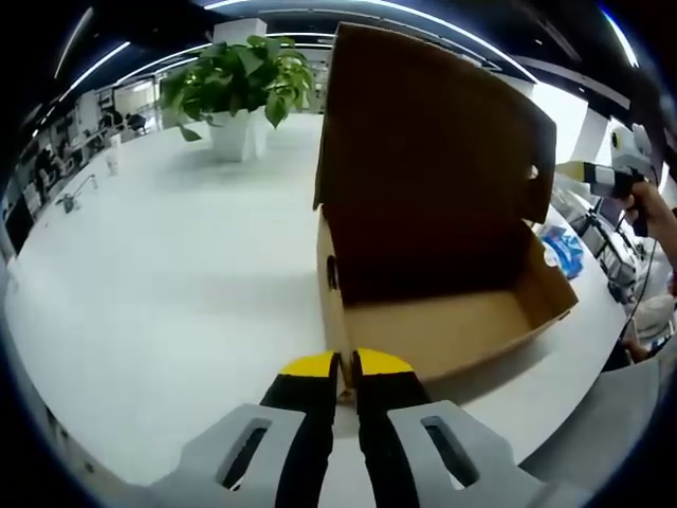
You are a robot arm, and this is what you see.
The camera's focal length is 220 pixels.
Which is closer to the camera if you compare the white table at (169, 286) and the potted plant at (238, 85)? Answer in a sentence. Of the white table at (169, 286) and the potted plant at (238, 85), nearest the camera position is the white table.
Is the surface at (367, 128) in excess of 3 inches from the lens? True or false? True.
Camera distance of the cardboard shoe box at (444, 328)? Answer in a sentence. By my estimate, the cardboard shoe box at (444, 328) is 7.9 inches from the camera.
the depth at the surface at (325, 212)? Answer in a sentence. Relative to the camera, the surface at (325, 212) sits at a depth of 7.7 inches.
I'm wondering how far the potted plant at (238, 85) is from the white table at (169, 286). Answer in a sentence. Between the white table at (169, 286) and the potted plant at (238, 85), the distance is 13.8 inches.
Could you estimate how far the surface at (297, 96) is from the camera? Answer in a sentence. From the lens, the surface at (297, 96) is about 16.8 inches away.
How far is the cardboard shoe box at (444, 328) located from the surface at (481, 123)? Answer in a sentence. The estimated distance from the surface at (481, 123) to the cardboard shoe box at (444, 328) is 8.5 inches.
Along the viewing direction, how far away is the surface at (481, 123)? Answer in a sentence. In this image, the depth of the surface at (481, 123) is roughly 6.7 inches.
